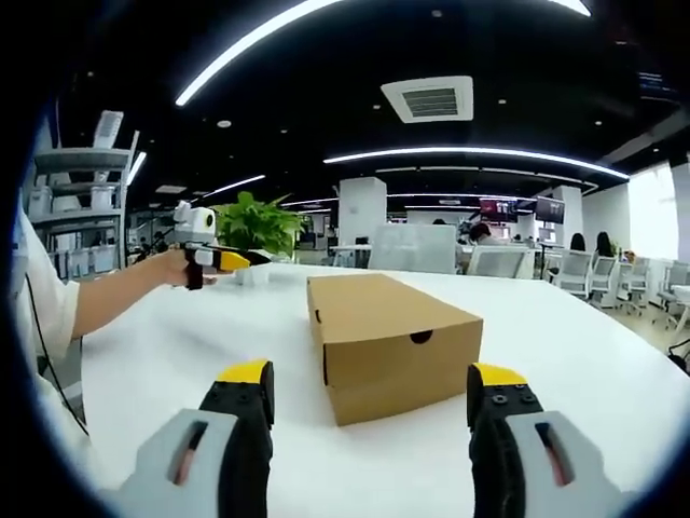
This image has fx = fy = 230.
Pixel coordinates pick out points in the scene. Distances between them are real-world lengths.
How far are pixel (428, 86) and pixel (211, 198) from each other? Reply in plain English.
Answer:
Between pixel (428, 86) and pixel (211, 198), the distance is 5.69 m.
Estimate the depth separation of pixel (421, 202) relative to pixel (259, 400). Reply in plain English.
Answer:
Measured from the camera, pixel (421, 202) sits behind pixel (259, 400) by 4.89 m.
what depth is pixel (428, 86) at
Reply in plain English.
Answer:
The depth of pixel (428, 86) is 1.73 m.
